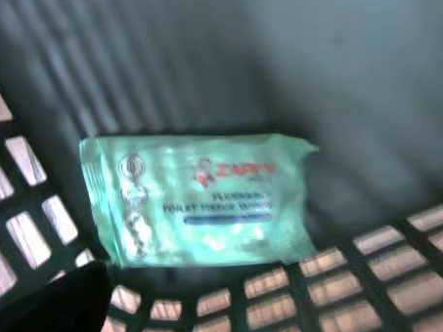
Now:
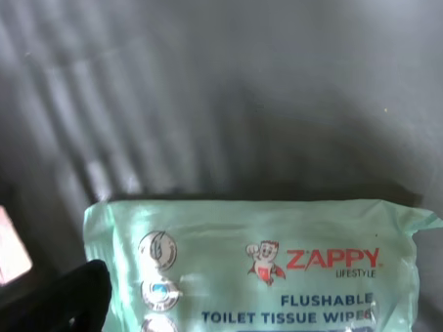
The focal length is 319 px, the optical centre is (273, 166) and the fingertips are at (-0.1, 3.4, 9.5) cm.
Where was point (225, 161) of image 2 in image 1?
[179, 107]
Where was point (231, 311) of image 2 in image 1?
[181, 204]
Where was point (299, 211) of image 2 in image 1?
[224, 141]
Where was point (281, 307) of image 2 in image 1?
[213, 201]
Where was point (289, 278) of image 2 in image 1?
[218, 182]
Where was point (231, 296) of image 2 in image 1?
[180, 194]
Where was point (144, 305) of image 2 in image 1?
[123, 202]
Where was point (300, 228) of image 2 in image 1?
[224, 152]
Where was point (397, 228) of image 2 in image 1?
[286, 151]
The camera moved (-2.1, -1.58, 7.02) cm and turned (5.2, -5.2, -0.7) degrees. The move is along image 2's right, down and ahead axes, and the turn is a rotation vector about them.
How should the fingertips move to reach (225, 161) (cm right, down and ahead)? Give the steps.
Match in image 1: (179, 107)
Lens distortion: small
With the camera's turn undone = (179, 107) rotated by (-5.2, 5.2, 0.7) degrees = (211, 137)
Disparity in y = 137 - 161 = -24 px
Pixels from centre = 137 - 166 = -29 px
Depth = (focal length · move down - pixels from centre · move ahead) / disparity = (319 · (-1.58) - (-29) · 7.02) / (-24) = (-504.02 - (-203.58)) / (-24) = -300.44 / (-24) = 12.5 cm
Right of the camera = (x - centre x) · depth / focal length = (225 - 273) · 12.5 / 319 = -1.9 cm
Down from the camera = (y - centre y) · depth / focal length = (161 - 166) · 12.5 / 319 = -0.2 cm
Offset = (right, down, depth) - fingertips = (-1.9, -0.2, 12.5) - (-0.1, 3.4, 9.5) = (-1.8, -3.6, 3.0) cm
Between the fingers? no
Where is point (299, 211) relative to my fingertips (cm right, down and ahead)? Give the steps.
Match in image 1: (224, 141)
Lens distortion: small
With the camera's turn undone = (224, 141) rotated by (-5.2, 5.2, 0.7) degrees = (254, 170)
Disparity in x = 254 - 299 = -45 px
Pixels from centre = 254 - 273 = -19 px
Depth = (focal length · move right - pixels from centre · move ahead) / disparity = (319 · (-2.1) - (-19) · 7.02) / (-45) = (-669.9 - (-133.38)) / (-45) = -536.52 / (-45) = 11.9 cm
Right of the camera = (x - centre x) · depth / focal length = (299 - 273) · 11.9 / 319 = 1.0 cm
Down from the camera = (y - centre y) · depth / focal length = (211 - 166) · 11.9 / 319 = 1.7 cm
Offset = (right, down, depth) - fingertips = (1.0, 1.7, 11.9) - (-0.1, 3.4, 9.5) = (1.1, -1.7, 2.4) cm
Between the fingers? no
